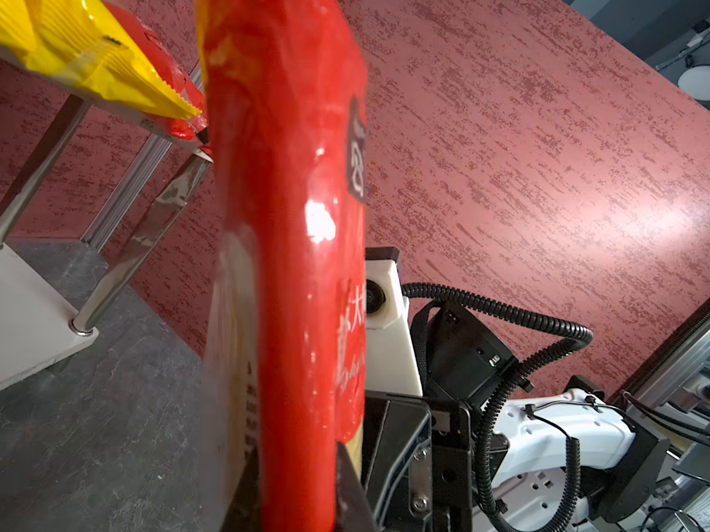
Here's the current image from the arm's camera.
1. Depth of the spot at x=622, y=513 from the viewer?
A. 5.3 in
B. 15.3 in
C. 7.5 in
D. 10.7 in
B.
2. The spot at x=577, y=87 closer than 60 in to the lens?
A. Yes
B. No
A.
3. What depth would a depth sensor at the camera report for the spot at x=78, y=402?
A. 31.8 in
B. 15.8 in
B.
4. Check which of the spot at x=479, y=187 and the spot at x=136, y=324 is farther from the camera.
A. the spot at x=479, y=187
B. the spot at x=136, y=324
A.
5. Which is farther out, the spot at x=336, y=124 or the spot at x=68, y=273?
A. the spot at x=336, y=124
B. the spot at x=68, y=273
B.
6. Distance from the spot at x=577, y=87 to the spot at x=479, y=187?
A. 82.9 in
B. 19.2 in
C. 39.9 in
D. 9.2 in
D.
